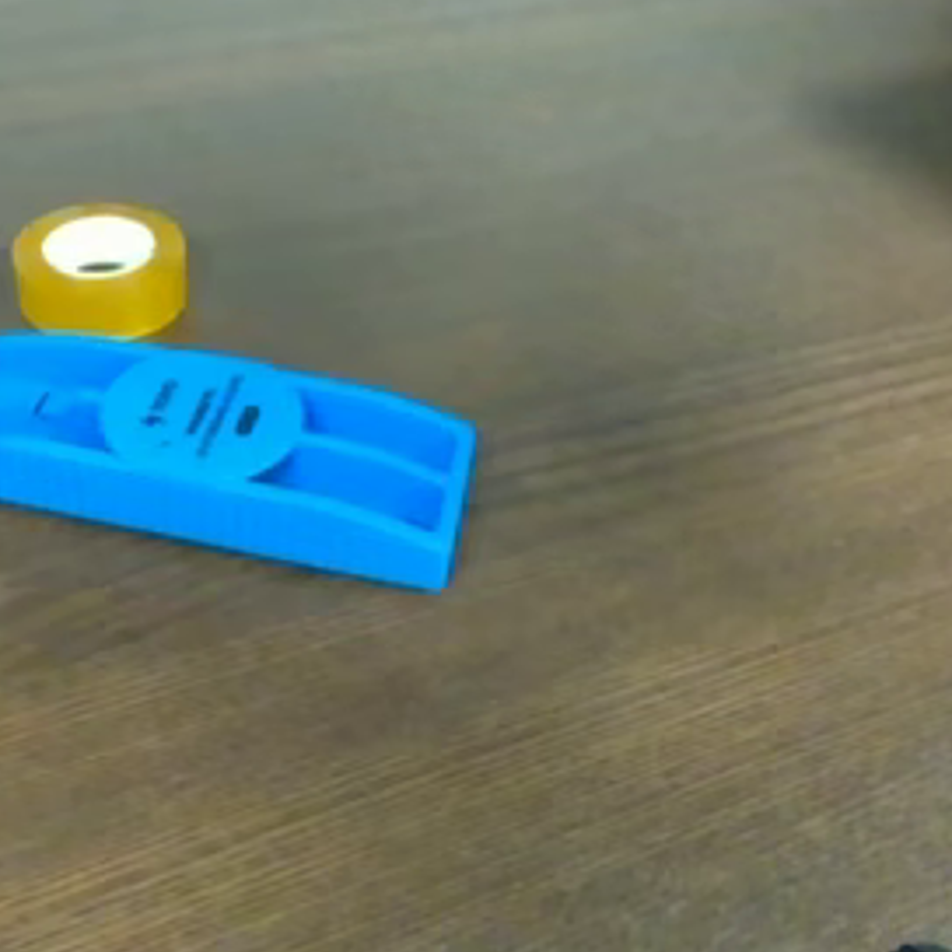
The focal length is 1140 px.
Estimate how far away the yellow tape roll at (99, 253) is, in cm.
36.0
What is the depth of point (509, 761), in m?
0.270
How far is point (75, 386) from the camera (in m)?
0.311
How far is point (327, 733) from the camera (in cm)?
27.2
